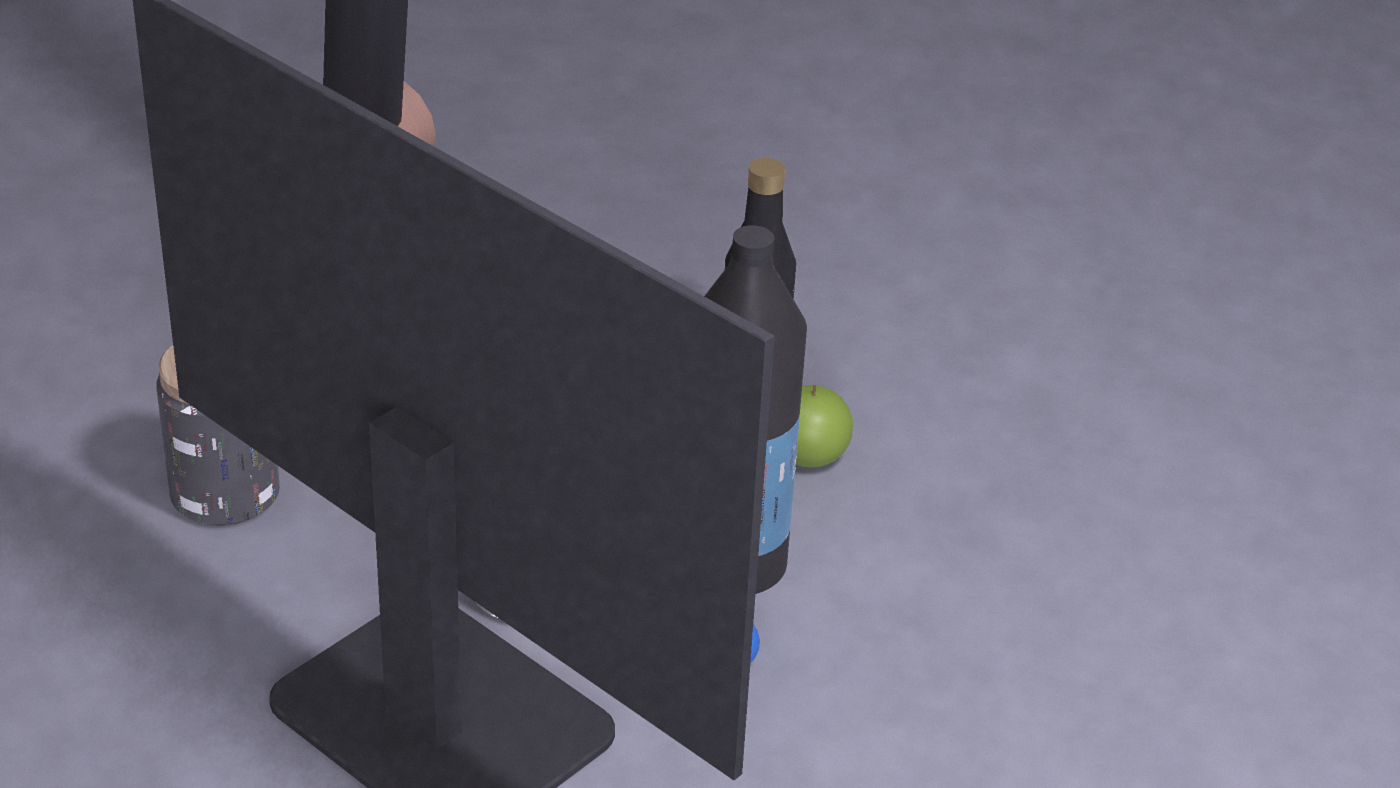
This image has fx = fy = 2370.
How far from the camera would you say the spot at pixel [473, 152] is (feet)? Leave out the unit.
7.8

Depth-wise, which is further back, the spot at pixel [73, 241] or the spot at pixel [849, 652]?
spot at pixel [73, 241]

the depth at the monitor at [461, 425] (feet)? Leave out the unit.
5.1

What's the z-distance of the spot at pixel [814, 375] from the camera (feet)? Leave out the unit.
6.9

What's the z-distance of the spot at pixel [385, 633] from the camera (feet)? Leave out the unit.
5.5

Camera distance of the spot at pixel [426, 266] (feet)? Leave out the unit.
4.9

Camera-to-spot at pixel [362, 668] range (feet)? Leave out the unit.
5.8

